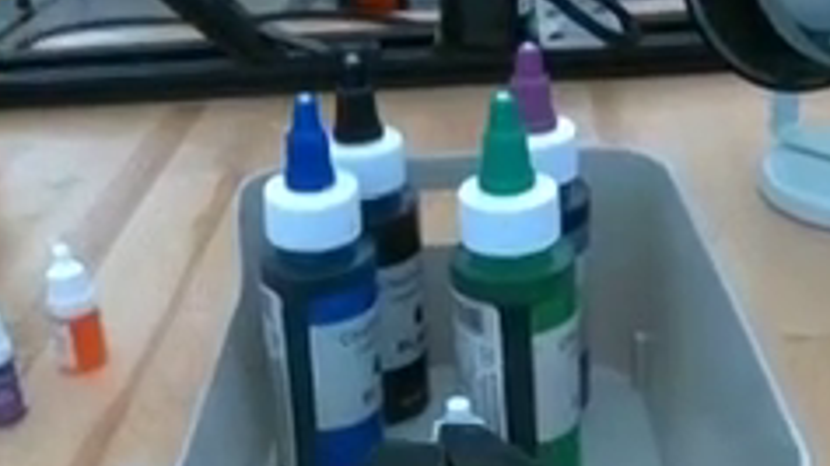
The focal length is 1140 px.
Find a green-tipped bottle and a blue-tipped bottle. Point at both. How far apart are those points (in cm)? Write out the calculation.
Green-tipped bottle: at (513, 278), depth ≈ 30.1 cm
Blue-tipped bottle: at (316, 264), depth ≈ 31.4 cm
Gap in the image plane ≈ 5.2 cm
Depth gap = 31.4 − 30.1 = 1.3 cm
Distance = √(gap in the image plane² + depth gap²) = √(5.2² + 1.3²) = 5.4 cm
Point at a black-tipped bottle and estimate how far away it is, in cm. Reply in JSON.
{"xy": [365, 141], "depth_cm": 34.2}
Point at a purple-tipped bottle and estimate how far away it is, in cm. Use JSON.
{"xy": [551, 131], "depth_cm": 33.8}
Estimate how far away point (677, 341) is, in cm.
33.5
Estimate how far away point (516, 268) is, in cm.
30.1
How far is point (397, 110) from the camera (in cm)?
67.3
